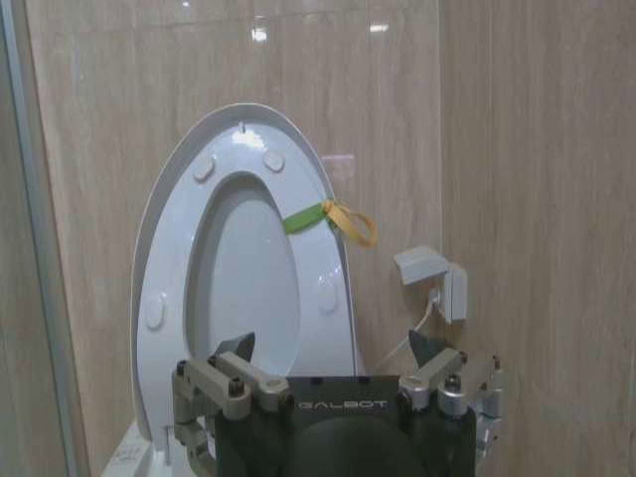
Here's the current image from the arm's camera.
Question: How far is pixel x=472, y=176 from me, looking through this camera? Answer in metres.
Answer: About 0.725 metres.

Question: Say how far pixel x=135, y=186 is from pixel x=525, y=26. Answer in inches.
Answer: About 37.9 inches.

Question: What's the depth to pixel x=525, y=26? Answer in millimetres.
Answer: About 528 millimetres.

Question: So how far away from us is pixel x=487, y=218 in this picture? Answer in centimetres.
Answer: About 67.1 centimetres.

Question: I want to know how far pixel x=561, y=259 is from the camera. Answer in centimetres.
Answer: About 46.7 centimetres.

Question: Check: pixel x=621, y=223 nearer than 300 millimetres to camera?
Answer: No.

